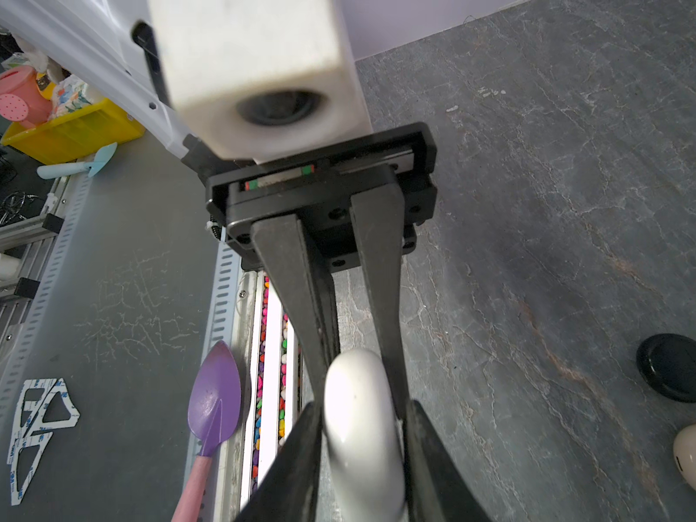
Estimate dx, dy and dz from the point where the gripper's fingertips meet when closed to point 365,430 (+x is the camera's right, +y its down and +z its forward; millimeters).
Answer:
(2, -3, -13)

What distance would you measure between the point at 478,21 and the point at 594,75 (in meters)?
0.201

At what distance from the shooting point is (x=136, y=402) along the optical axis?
39.4 cm

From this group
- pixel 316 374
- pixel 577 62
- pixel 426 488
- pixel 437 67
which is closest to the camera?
pixel 426 488

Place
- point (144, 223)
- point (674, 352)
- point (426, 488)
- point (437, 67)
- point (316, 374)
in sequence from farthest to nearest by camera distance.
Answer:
point (144, 223) → point (437, 67) → point (674, 352) → point (316, 374) → point (426, 488)

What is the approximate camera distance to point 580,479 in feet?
0.774

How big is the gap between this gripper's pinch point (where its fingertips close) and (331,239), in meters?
0.075

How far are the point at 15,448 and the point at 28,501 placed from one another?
3.00 inches

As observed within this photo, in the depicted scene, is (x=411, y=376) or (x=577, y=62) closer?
(x=411, y=376)

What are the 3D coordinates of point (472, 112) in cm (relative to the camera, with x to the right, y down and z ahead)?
(17.3, -19.2, 39.3)

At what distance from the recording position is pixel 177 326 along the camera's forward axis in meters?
0.417

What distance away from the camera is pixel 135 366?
415mm

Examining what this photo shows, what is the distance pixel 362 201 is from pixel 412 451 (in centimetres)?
7.8

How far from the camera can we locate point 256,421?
13.39 inches

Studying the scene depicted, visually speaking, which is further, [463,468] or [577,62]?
[577,62]

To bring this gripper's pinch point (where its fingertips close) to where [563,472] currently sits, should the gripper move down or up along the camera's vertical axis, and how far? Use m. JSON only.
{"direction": "down", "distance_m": 0.116}

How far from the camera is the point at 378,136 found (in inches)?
4.88

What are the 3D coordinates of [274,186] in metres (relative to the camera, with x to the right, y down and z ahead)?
(-0.030, -0.029, 0.121)

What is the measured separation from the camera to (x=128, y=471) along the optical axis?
365 millimetres

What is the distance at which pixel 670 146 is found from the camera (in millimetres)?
299

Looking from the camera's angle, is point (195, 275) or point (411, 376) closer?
point (411, 376)

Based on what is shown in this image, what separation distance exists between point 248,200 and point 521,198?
32.4 centimetres

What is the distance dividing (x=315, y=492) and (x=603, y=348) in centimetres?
29.8

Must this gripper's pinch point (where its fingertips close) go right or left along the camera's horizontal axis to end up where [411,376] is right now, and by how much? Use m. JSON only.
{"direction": "right", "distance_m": 0.063}

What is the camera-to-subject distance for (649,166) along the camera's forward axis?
299mm

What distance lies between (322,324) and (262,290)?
1.005ft

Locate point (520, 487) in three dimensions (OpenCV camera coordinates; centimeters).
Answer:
(14.4, 17.8, 24.6)
